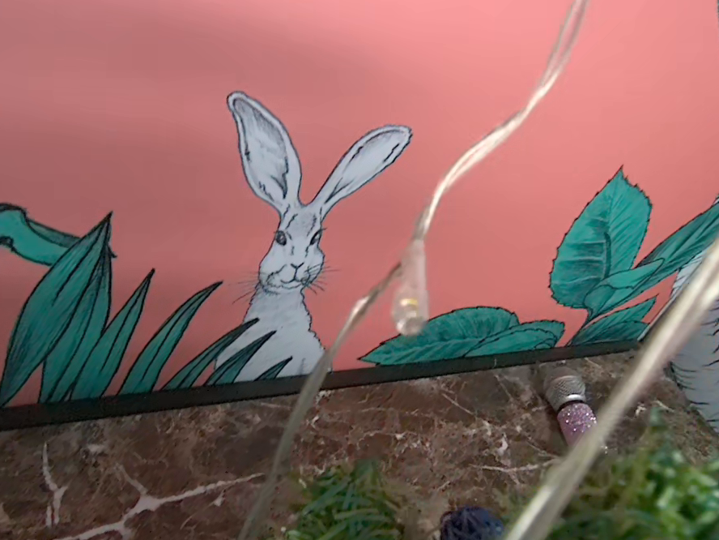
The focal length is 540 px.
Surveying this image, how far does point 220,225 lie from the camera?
476 millimetres

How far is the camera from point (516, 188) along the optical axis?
58.5 centimetres

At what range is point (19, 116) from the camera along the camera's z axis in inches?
14.36

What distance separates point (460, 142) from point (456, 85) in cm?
5.7

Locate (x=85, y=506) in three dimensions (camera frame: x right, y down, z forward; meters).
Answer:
(-0.220, 0.178, 0.443)

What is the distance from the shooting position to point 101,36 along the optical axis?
13.93 inches

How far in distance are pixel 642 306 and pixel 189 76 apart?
0.749 m

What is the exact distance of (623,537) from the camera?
0.096m

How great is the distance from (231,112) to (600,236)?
49.8 centimetres

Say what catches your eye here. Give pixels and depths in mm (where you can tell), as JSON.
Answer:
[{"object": "small bulb", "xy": [410, 308]}, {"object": "purple glitter tube", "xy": [572, 413], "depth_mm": 647}]

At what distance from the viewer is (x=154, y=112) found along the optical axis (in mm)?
395

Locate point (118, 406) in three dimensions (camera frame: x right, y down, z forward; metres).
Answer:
(-0.230, 0.123, 0.528)

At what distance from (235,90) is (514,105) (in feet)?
0.860

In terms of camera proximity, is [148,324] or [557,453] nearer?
[148,324]

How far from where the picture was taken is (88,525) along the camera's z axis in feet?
1.425

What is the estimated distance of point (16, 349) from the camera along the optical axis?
47.2 cm

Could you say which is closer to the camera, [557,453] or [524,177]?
[524,177]

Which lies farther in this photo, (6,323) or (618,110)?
(618,110)
